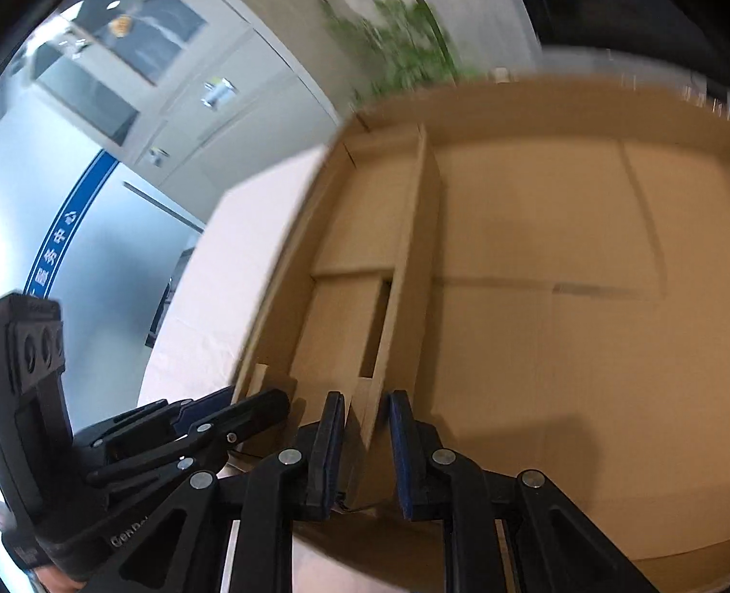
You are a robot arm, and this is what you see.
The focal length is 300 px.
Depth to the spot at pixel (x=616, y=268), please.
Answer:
approx. 12.6 cm
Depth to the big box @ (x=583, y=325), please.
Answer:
approx. 12.7 cm
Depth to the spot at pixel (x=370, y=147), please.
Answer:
approx. 21.3 cm
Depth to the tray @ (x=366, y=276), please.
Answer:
approx. 17.0 cm
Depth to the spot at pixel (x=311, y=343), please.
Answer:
approx. 16.8 cm
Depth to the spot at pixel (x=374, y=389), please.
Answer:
approx. 11.6 cm
